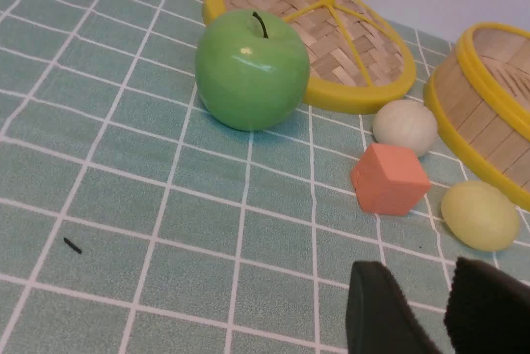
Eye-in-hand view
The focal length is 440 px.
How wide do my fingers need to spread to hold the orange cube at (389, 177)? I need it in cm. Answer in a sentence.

The breadth of the orange cube at (389, 177) is about 5.5 cm.

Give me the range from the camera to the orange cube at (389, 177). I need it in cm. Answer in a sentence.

The camera sees the orange cube at (389, 177) at a depth of 29.5 cm.

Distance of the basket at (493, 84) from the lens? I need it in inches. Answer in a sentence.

The distance from the camera to the basket at (493, 84) is 14.6 in.

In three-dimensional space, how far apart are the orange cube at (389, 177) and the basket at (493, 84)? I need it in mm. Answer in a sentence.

Measured in 3D, the distance from the orange cube at (389, 177) to the basket at (493, 84) is 156 mm.

